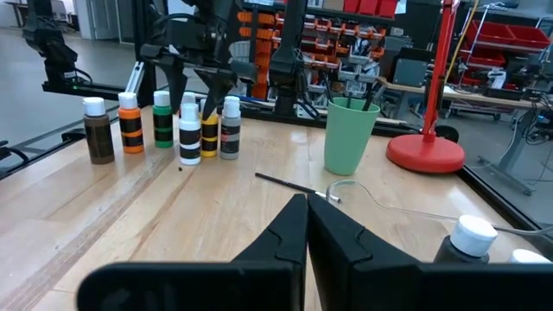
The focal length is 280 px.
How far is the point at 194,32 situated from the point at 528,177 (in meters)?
3.338

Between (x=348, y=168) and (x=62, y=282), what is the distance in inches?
16.23

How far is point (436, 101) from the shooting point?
53.5 cm

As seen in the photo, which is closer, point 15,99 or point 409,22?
point 15,99

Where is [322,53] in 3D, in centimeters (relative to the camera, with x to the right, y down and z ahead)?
(35.5, -82.3, 220.4)

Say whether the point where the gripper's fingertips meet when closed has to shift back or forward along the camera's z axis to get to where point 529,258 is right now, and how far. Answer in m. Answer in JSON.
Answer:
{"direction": "forward", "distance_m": 0.085}

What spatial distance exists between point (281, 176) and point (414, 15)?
413.9 cm

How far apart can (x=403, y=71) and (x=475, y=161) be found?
1.491 meters

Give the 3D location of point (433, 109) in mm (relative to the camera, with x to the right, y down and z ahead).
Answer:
(302, -95, 543)

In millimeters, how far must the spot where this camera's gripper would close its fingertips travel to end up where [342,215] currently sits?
27

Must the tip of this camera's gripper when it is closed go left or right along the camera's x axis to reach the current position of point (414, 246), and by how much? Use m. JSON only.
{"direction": "right", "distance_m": 0.161}

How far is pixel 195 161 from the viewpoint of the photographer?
47.5cm

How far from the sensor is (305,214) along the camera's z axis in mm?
85

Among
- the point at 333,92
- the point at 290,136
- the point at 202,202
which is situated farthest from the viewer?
the point at 333,92

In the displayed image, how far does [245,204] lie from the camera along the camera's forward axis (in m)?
0.392

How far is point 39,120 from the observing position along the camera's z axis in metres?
2.516

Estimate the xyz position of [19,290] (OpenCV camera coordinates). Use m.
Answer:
(-0.222, 0.114, 0.241)

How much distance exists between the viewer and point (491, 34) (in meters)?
3.667

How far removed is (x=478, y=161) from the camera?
2.814 m

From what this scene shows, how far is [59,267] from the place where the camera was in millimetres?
265

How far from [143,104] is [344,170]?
53.1 centimetres

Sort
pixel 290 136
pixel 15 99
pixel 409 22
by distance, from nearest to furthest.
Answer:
1. pixel 290 136
2. pixel 15 99
3. pixel 409 22

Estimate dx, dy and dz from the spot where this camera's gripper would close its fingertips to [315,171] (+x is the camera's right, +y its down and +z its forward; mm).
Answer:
(58, 6, 398)

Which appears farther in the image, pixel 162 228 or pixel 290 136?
pixel 290 136

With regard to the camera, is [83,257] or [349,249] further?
[83,257]

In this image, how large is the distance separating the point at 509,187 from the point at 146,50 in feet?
9.825

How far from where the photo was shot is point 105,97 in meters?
0.735
